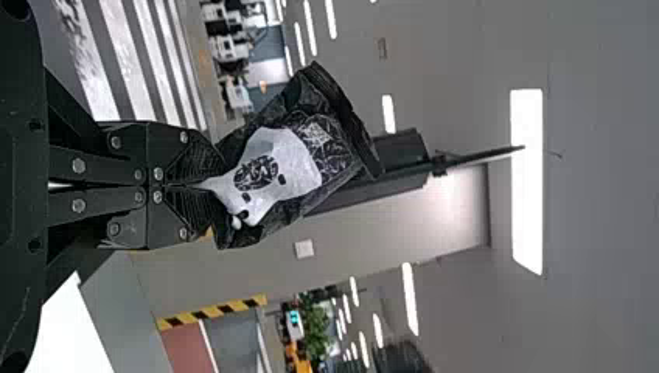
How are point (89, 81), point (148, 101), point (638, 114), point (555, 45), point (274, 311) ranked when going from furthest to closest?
point (274, 311) → point (148, 101) → point (89, 81) → point (555, 45) → point (638, 114)

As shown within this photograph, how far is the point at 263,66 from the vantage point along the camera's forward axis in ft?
37.731

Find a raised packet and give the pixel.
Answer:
(272, 170)

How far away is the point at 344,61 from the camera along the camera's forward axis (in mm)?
6039

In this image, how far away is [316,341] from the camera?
8.472m

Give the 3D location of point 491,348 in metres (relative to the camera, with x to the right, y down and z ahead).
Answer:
(1.508, 1.528, 3.108)

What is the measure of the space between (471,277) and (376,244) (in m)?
1.243

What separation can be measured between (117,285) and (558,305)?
279.0cm

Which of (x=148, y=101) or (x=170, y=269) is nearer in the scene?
(x=170, y=269)

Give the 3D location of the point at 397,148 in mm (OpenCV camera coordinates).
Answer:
(351, -193, 1763)

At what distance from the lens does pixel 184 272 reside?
2.356 m

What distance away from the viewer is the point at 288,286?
2531 mm

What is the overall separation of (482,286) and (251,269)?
2080 mm

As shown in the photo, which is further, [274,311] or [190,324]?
[274,311]

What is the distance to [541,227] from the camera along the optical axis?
217.4 centimetres

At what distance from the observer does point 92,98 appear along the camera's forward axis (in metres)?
2.190

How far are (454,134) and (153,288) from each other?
2713 mm

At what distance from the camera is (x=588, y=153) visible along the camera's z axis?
1.745 metres
